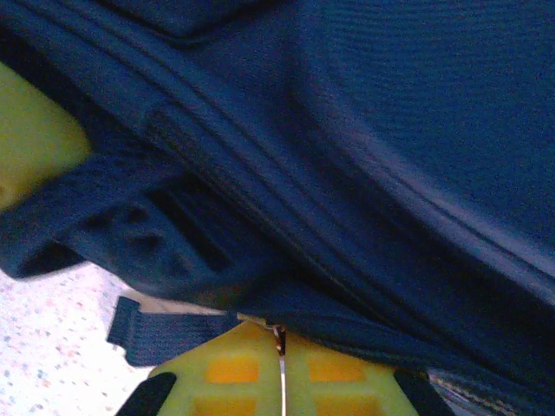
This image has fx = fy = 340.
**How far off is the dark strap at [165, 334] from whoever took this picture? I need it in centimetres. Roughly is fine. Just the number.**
17

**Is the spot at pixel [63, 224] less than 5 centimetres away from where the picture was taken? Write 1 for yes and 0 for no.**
0

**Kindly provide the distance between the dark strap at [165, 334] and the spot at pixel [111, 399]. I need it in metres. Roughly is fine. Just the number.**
0.05

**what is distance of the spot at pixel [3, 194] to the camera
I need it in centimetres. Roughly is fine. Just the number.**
7

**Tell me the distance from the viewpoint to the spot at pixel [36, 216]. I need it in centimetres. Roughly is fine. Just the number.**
7

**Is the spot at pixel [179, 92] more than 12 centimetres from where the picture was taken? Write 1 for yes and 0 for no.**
0

